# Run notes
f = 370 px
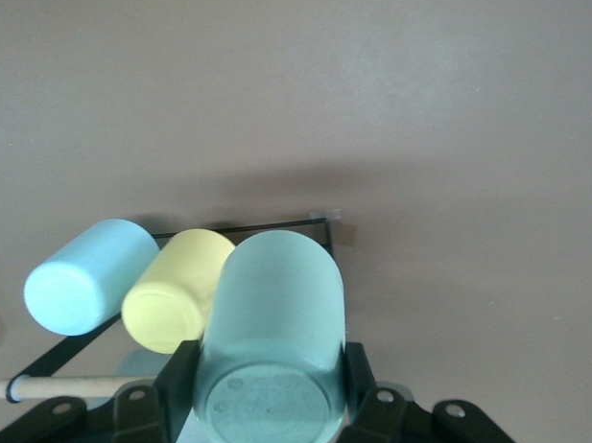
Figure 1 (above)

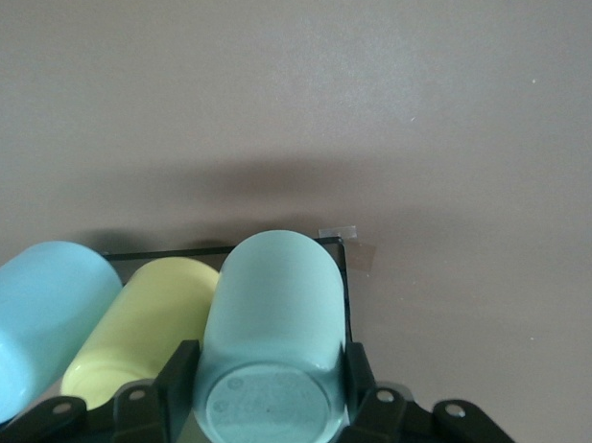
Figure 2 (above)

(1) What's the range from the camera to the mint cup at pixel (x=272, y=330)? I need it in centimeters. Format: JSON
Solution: {"answer_cm": 13.4}
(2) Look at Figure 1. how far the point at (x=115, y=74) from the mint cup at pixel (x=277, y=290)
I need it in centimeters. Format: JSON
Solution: {"answer_cm": 32.2}
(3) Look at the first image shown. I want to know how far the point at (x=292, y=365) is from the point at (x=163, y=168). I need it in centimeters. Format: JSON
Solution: {"answer_cm": 31.2}
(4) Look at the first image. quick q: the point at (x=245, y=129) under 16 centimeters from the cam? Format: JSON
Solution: {"answer": false}
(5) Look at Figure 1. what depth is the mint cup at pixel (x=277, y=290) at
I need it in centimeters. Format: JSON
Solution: {"answer_cm": 15.6}
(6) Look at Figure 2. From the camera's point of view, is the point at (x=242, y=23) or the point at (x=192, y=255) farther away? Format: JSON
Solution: {"answer": "point at (x=192, y=255)"}
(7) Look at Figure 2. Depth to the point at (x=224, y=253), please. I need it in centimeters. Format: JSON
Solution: {"answer_cm": 30.7}
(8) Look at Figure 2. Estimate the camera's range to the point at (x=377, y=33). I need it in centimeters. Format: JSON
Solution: {"answer_cm": 26.4}
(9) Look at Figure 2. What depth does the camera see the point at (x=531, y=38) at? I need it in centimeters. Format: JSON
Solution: {"answer_cm": 26.0}
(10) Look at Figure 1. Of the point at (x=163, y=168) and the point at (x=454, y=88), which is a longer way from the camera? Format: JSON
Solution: {"answer": "point at (x=163, y=168)"}
